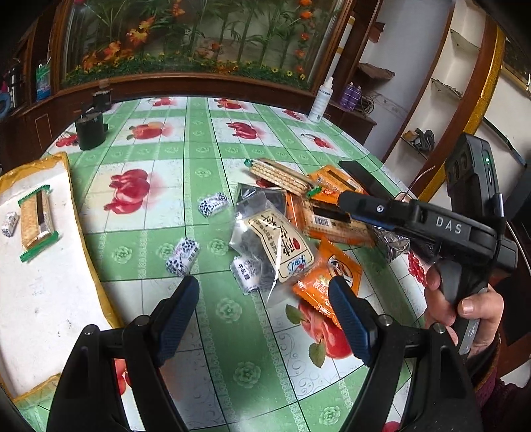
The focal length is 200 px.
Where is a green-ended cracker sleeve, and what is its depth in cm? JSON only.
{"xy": [282, 176], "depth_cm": 26.7}
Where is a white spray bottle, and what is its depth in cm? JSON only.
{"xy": [321, 101], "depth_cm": 57.0}
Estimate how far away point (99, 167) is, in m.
0.230
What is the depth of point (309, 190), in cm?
26.0
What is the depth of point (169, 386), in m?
0.105
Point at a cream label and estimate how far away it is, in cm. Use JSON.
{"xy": [270, 247], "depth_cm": 16.5}
